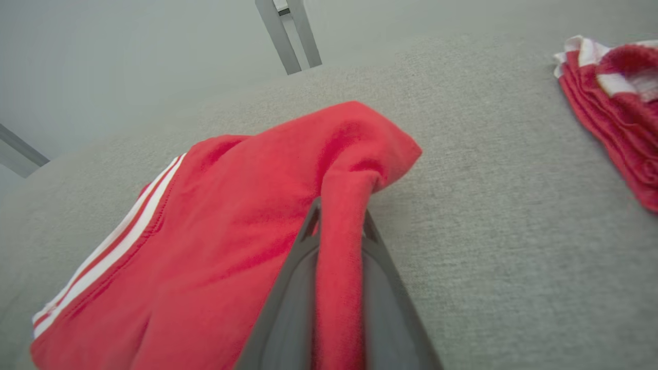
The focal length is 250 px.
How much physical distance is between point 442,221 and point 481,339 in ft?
0.180

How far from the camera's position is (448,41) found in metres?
0.273

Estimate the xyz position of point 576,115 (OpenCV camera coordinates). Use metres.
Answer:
(0.156, -0.042, 0.152)

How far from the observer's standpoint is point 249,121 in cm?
26.9

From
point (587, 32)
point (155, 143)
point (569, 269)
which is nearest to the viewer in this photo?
point (569, 269)

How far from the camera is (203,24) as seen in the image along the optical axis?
0.575 meters

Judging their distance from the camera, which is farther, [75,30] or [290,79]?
[75,30]

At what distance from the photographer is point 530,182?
13.3 centimetres

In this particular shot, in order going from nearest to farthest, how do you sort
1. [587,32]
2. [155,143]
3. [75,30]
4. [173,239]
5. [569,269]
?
[569,269] < [173,239] < [587,32] < [155,143] < [75,30]

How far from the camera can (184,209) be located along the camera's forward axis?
0.518 feet

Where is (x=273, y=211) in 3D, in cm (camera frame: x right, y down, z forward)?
(-2.5, 1.4, 12.0)

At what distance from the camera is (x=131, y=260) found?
0.153m

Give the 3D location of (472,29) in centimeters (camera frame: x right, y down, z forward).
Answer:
(16.3, -17.3, 27.8)

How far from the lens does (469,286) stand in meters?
0.112

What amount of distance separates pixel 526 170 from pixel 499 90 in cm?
8.1

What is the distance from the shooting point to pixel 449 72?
0.223 metres

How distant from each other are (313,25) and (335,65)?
0.336 meters

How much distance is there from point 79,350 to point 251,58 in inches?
25.43

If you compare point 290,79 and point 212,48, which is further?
point 212,48

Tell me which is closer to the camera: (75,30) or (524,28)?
(524,28)

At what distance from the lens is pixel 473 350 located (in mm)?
98

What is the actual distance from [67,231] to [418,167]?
0.333 metres

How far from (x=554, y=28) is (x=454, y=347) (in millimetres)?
303
